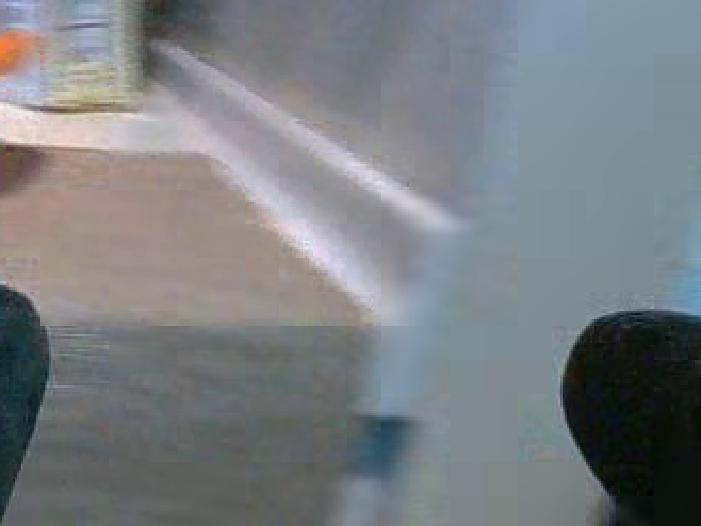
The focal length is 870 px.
From the camera, how far is the white pillar at (x=565, y=207)? [inches] No need to be exact.
Roughly 12 in.

Depth check: is point (x=422, y=437) in front of point (x=640, y=324) from the camera's point of view? True or false?
False.

If I drew a straight line from the white pillar at (x=565, y=207) to point (x=422, y=437), how long would it be? [inches] No need to be exact.
Roughly 4 in.

Using depth, how far is point (x=405, y=24) from point (x=640, y=324)? [inches] No need to be exact.
Roughly 10 in.

Say which is more distant from the camera: point (x=167, y=384) or point (x=344, y=156).
Point (x=344, y=156).

What depth does the camera see point (x=118, y=269) at? [inches] No need to be exact.
Roughly 11 in.

